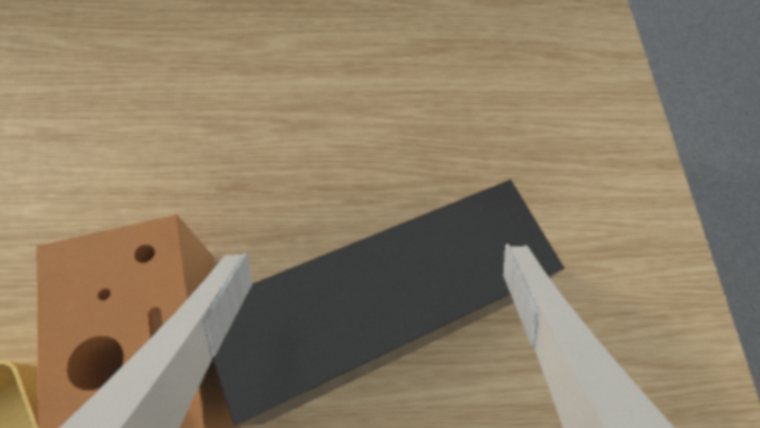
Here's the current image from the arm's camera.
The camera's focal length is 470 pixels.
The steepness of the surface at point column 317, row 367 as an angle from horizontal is 0°.
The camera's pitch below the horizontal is 67°.
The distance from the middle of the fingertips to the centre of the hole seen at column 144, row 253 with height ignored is 116 millimetres.
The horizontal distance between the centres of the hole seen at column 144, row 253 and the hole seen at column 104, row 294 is 25 millimetres.
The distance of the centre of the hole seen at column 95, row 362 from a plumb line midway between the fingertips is 127 millimetres.
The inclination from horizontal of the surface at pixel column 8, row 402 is 0°.
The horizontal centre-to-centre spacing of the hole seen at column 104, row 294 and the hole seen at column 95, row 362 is 31 millimetres.
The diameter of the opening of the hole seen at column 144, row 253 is 10 millimetres.
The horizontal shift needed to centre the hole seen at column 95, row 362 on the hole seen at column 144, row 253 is 53 millimetres.
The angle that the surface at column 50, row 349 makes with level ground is 0°.
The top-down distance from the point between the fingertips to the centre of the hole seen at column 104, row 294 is 128 millimetres.
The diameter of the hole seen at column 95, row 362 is 24 millimetres.
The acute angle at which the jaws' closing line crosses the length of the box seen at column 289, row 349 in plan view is 24°.
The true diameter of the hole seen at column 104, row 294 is 6 millimetres.
